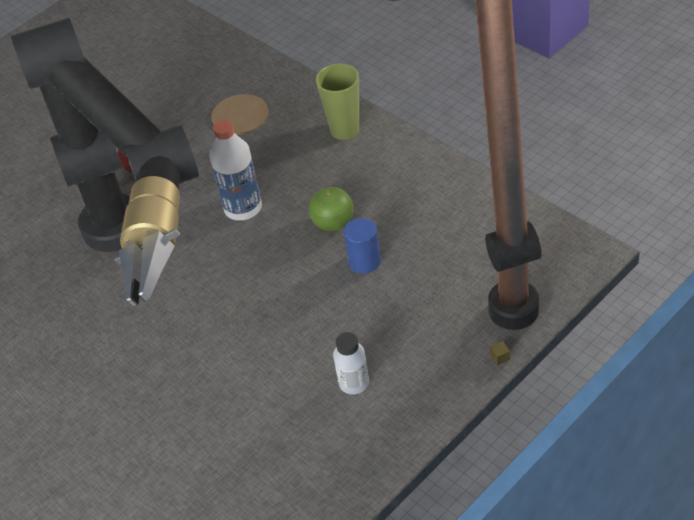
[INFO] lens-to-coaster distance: 2.1 m
